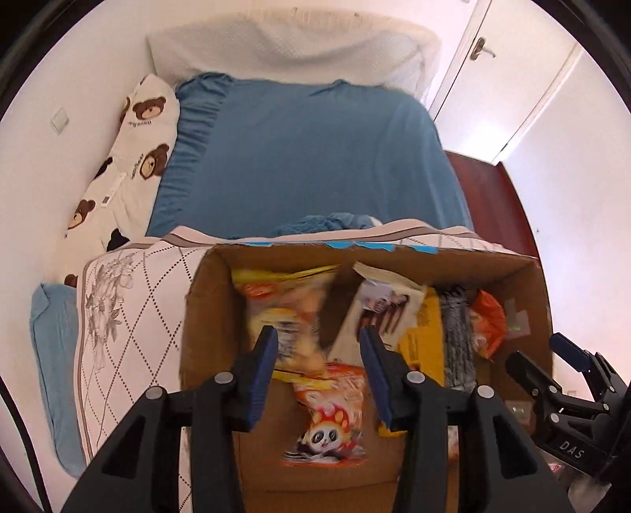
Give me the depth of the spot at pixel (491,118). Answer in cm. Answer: About 113.1 cm
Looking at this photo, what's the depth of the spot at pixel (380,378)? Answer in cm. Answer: About 8.2 cm
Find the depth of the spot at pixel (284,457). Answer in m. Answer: About 0.182 m
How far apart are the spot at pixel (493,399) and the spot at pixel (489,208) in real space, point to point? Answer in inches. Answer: About 72.5 in
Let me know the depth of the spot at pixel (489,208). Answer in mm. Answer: About 1380 mm
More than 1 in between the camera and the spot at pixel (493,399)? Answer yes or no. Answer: Yes
